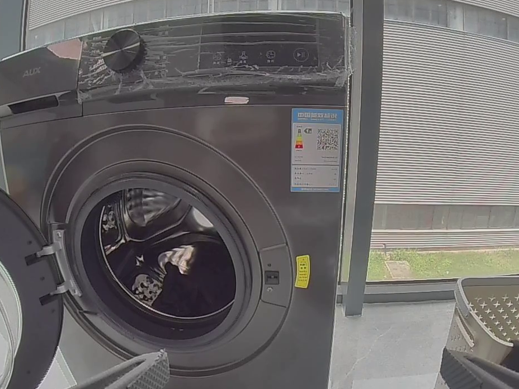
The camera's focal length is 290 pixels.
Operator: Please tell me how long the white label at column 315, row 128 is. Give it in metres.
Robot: approximately 0.109 m
